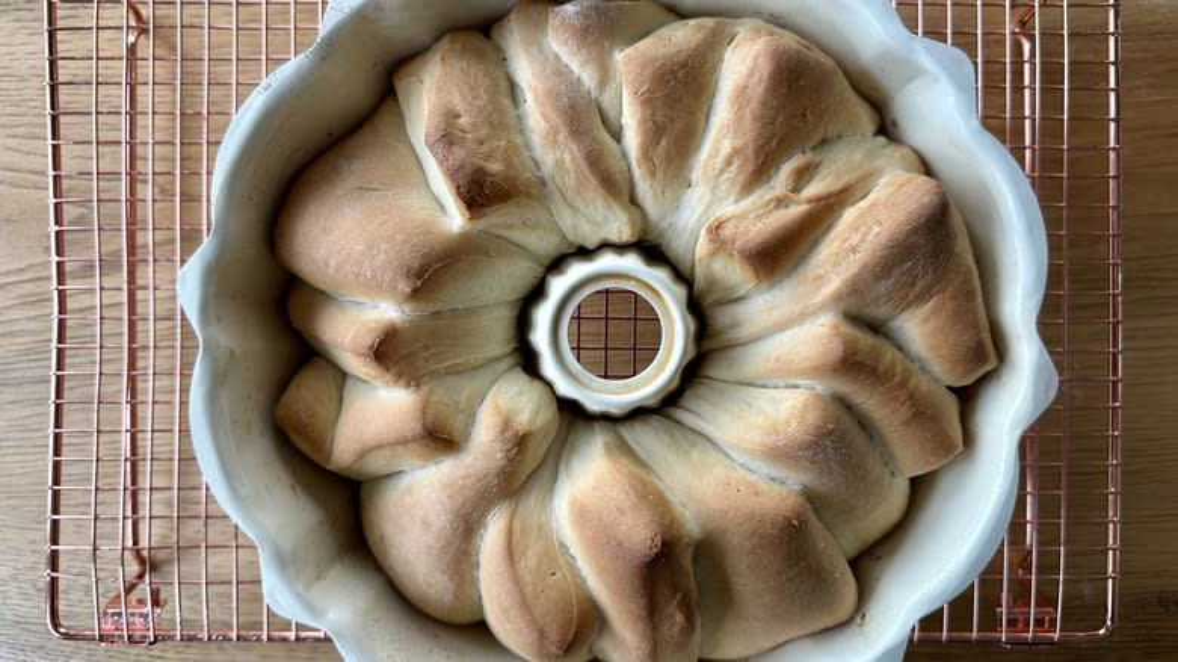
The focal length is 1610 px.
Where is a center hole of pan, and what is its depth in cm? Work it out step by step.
Location: (615, 333)
Endpoints: (571, 316), (657, 351)
Span in pixels = √((657 − 571)² + (351 − 316)²) = 93 px
Physical span ≈ 2.8 cm
Distance from the camera = focal length × physical span ÷ span in pixels = 1610 × 2.8 ÷ 93 = 48.5 cm
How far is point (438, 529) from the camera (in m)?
0.402
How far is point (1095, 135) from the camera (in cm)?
48.4
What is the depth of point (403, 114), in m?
0.416
